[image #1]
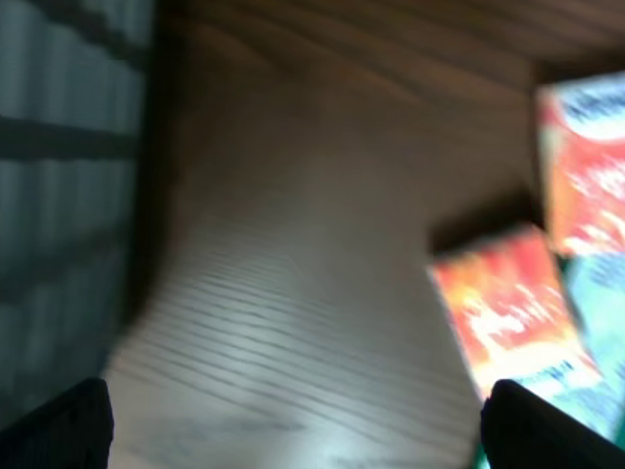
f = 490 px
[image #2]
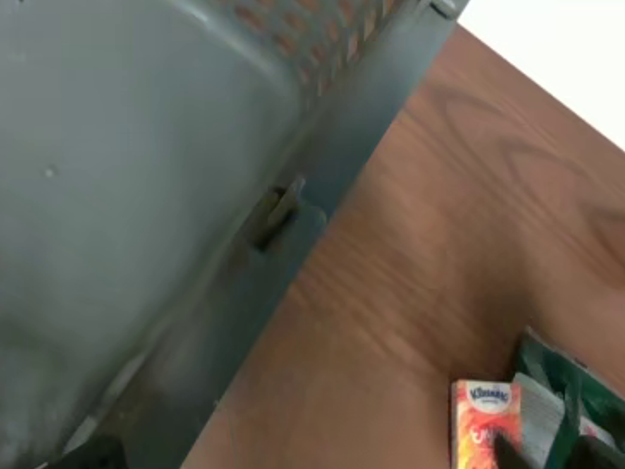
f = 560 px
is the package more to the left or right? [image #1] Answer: Right
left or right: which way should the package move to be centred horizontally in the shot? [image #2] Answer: Left
